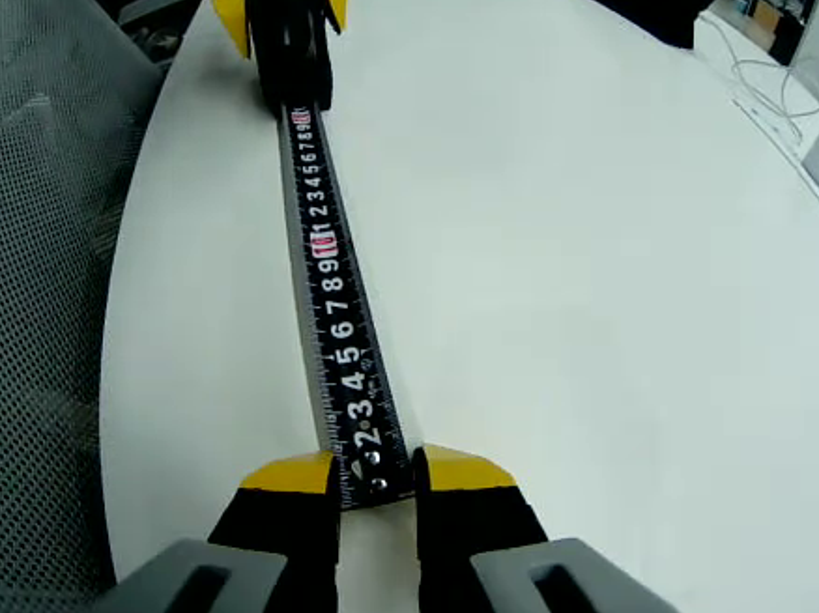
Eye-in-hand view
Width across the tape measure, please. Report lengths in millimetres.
26

